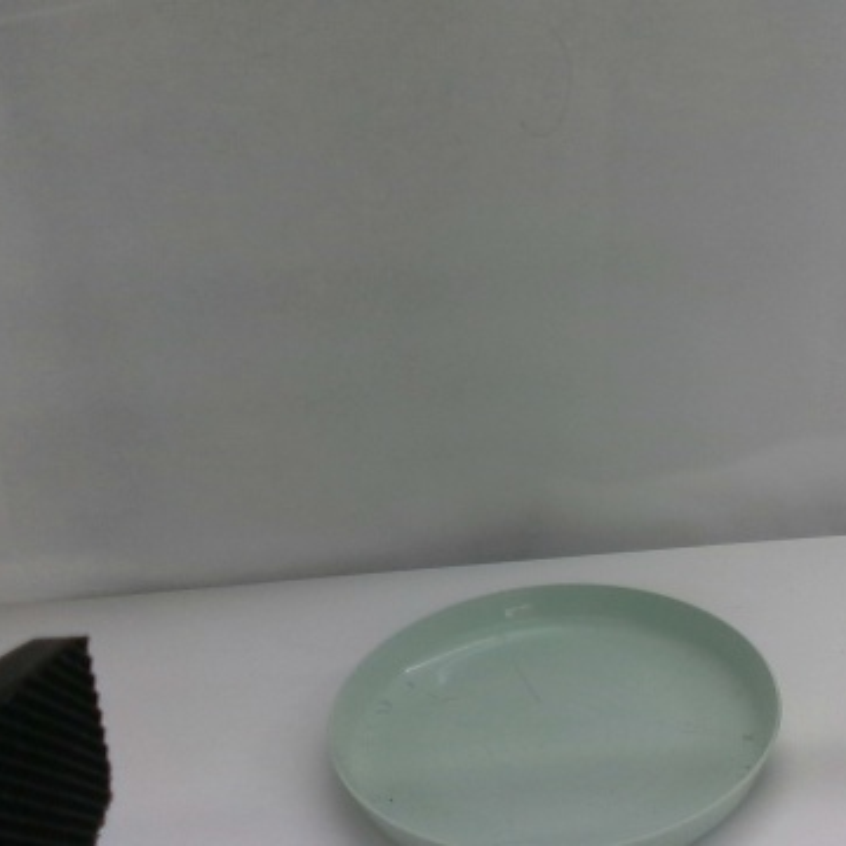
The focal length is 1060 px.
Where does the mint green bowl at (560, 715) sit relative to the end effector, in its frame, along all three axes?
right: 1.8 centimetres; down: 20.2 centimetres; forward: 28.7 centimetres
